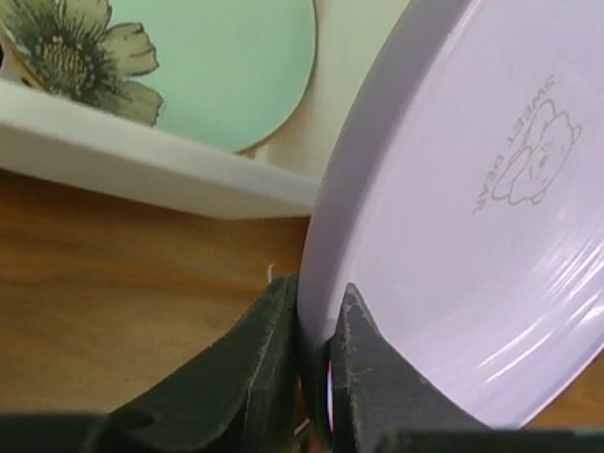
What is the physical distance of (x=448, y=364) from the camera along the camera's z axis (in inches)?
7.78

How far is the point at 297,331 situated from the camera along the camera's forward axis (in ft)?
0.41

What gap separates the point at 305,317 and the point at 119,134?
0.12 metres

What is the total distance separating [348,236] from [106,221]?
29.7cm

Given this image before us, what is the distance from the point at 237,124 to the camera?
36.6 centimetres

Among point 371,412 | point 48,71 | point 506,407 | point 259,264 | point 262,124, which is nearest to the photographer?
point 371,412

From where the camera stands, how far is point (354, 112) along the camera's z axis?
0.344ft

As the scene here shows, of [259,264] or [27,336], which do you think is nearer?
[27,336]

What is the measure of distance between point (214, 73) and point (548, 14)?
250mm

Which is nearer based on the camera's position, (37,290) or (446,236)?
(446,236)

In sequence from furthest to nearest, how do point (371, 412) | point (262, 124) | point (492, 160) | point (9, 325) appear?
point (262, 124) → point (9, 325) → point (492, 160) → point (371, 412)

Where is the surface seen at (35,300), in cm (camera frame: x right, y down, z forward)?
(-13.9, 3.8, 34.9)

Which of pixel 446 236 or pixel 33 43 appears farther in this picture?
pixel 33 43

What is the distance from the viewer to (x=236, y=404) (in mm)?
81

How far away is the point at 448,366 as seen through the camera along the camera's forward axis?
198 millimetres

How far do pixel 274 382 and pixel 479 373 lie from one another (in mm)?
123

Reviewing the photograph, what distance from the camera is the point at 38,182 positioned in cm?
35.6

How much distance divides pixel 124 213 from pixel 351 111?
0.984ft

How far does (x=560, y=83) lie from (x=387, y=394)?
0.12m

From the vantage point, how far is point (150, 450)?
4.2 centimetres

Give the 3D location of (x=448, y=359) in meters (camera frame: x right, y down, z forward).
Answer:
(0.045, 0.041, 0.197)

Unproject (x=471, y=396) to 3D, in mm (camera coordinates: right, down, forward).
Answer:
(55, 54, 206)

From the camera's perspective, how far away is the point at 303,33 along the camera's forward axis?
0.40m
